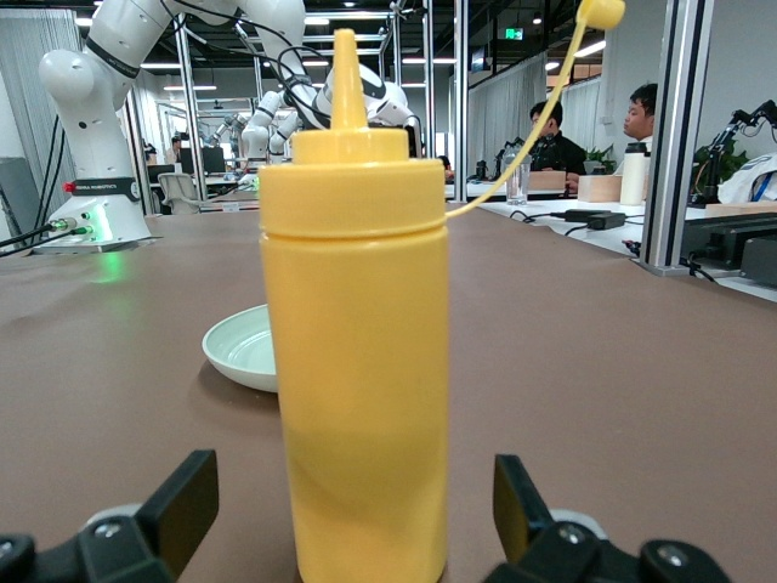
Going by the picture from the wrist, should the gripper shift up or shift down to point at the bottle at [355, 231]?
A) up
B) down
A
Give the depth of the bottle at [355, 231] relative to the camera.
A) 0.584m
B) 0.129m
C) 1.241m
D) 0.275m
B
